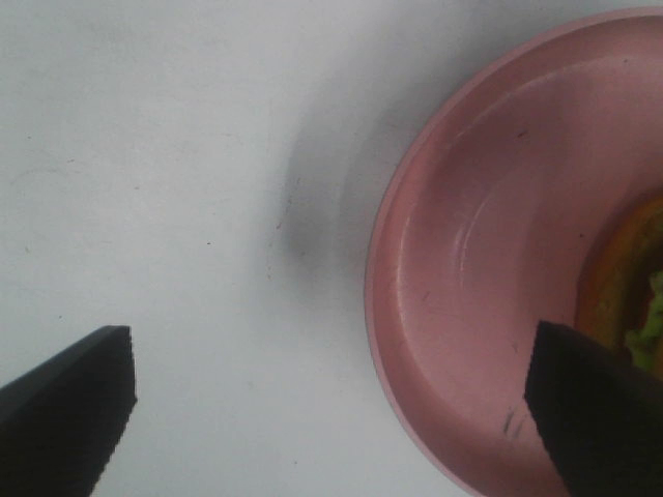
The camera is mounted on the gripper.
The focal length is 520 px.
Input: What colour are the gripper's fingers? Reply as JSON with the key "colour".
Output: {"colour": "black"}
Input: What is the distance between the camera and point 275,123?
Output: about 8.6 in
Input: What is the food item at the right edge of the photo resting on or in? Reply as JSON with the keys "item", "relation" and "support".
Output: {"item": "food item", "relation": "on", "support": "round dish"}
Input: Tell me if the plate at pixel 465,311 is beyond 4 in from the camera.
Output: yes
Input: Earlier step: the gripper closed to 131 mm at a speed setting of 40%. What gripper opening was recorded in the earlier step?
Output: 131 mm
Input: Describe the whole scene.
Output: A round pink plate sits on a pale, lightly marked surface, cut off by the right side of the view. On it is a partly visible orange-brown food item with something green and leafy-looking. Two dark gripper fingers reach in from the lower left and lower right.
